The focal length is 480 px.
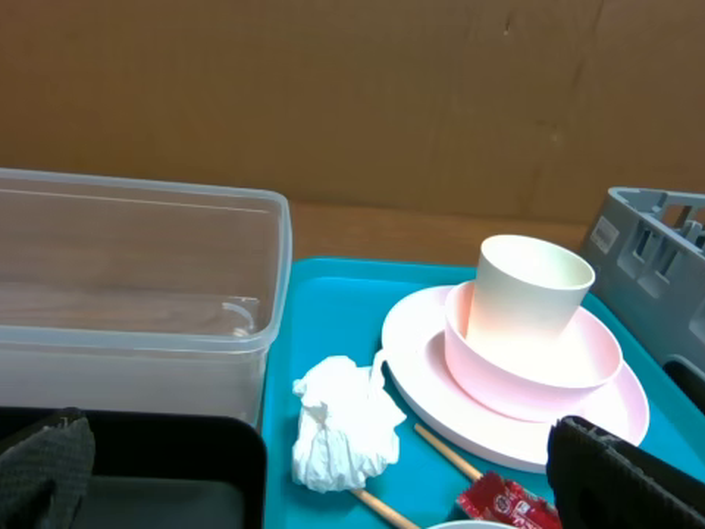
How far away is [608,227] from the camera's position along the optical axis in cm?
47.0

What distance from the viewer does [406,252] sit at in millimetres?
536

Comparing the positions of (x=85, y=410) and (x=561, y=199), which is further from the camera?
(x=561, y=199)

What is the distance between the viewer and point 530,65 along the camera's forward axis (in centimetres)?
54.9

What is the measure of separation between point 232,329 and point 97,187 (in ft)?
0.497

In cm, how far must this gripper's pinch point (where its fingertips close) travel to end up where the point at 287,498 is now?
18.7

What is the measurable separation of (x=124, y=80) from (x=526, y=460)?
537 millimetres

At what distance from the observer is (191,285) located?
0.406 metres

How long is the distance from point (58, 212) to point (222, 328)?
15.9cm

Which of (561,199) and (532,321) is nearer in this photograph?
(532,321)

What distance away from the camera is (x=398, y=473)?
0.280 m

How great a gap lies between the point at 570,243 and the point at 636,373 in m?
0.253

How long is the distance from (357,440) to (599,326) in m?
0.204

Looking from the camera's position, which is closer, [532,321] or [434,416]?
[434,416]

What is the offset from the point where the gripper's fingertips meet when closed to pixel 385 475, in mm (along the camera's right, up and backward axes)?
(26, -88, -183)

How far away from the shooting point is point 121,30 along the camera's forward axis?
0.494 metres

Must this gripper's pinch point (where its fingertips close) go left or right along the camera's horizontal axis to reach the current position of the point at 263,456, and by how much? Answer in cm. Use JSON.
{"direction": "left", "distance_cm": 3.8}

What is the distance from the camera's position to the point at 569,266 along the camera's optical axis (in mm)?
349

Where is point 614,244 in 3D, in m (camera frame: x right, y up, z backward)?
(0.244, 0.018, -0.459)

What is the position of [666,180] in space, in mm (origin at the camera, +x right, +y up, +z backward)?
(404, 109, -638)

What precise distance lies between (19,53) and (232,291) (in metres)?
0.374

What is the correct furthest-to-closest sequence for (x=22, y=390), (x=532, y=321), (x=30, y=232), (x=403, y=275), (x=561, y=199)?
(x=561, y=199), (x=403, y=275), (x=30, y=232), (x=532, y=321), (x=22, y=390)

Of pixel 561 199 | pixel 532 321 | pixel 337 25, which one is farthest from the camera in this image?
pixel 561 199

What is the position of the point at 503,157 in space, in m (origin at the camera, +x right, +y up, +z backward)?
(0.186, 0.132, -0.604)

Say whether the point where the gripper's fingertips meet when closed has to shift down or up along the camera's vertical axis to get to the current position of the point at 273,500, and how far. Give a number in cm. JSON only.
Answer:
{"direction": "down", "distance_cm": 8.8}

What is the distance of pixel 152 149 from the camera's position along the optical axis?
1.847ft

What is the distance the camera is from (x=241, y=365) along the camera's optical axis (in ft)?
0.759
